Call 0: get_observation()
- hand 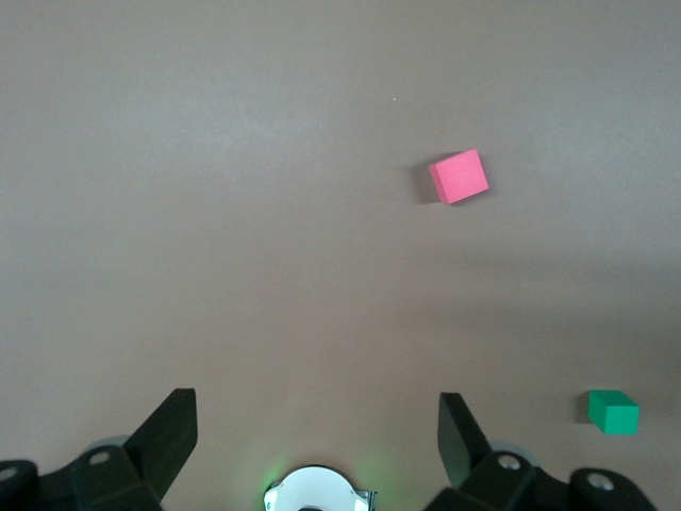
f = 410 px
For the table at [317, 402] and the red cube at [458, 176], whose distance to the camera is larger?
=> the table
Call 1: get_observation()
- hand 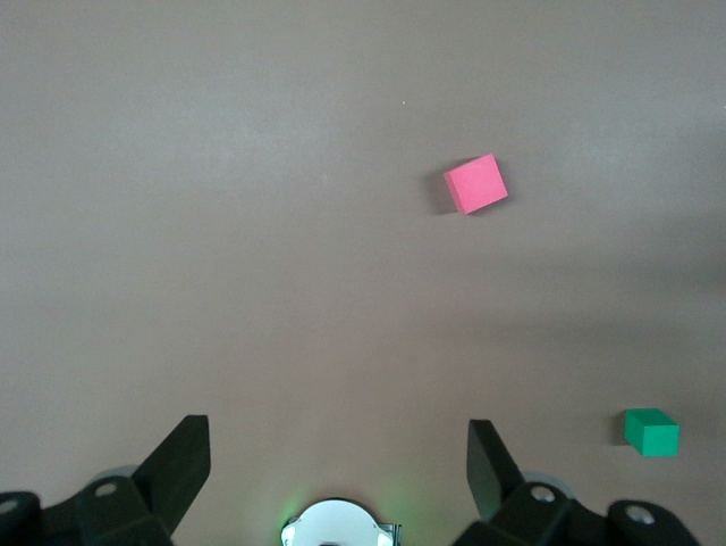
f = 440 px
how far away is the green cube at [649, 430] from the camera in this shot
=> 25.0 inches
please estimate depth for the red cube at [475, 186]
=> 22.4 inches
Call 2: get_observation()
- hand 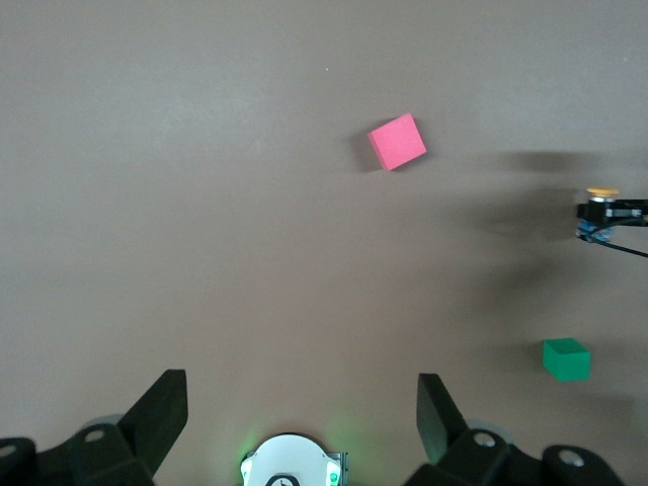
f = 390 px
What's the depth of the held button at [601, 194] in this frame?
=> 20.3 inches
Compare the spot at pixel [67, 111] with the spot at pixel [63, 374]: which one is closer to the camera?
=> the spot at pixel [67, 111]
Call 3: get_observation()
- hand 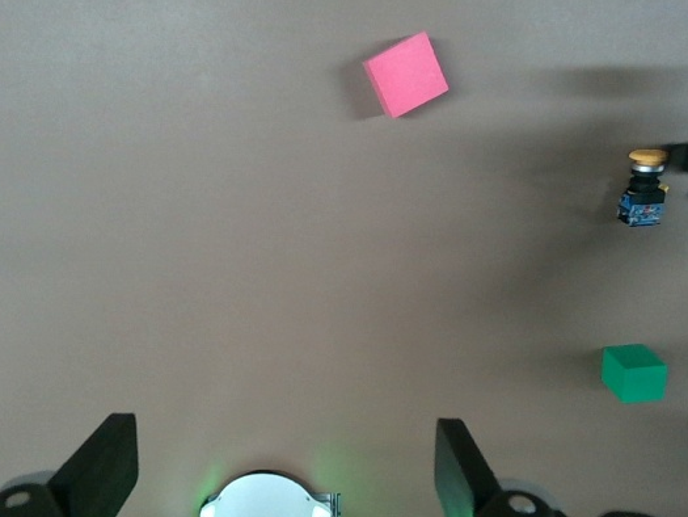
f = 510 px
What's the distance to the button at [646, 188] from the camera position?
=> 22.2 inches
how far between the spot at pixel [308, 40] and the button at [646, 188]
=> 15.6 inches
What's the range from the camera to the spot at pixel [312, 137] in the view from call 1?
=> 24.6 inches
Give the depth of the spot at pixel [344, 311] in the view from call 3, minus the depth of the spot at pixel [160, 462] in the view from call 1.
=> 20.3 inches
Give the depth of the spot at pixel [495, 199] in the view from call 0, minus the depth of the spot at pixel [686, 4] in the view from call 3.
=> 4.3 inches
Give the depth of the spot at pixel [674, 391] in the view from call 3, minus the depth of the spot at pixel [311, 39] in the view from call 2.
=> 4.7 inches
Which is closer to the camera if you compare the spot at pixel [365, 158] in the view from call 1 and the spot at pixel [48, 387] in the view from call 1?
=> the spot at pixel [365, 158] in the view from call 1
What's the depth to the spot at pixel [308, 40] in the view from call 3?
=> 20.6 inches
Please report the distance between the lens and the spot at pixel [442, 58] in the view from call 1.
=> 23.5 inches
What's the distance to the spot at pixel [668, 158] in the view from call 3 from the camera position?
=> 22.8 inches
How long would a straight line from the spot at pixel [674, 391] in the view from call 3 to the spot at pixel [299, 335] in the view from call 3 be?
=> 19.7 inches
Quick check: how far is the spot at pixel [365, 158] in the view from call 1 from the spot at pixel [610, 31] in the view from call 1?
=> 14.3 inches
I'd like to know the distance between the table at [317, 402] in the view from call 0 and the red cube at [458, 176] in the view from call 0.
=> 17.4 inches
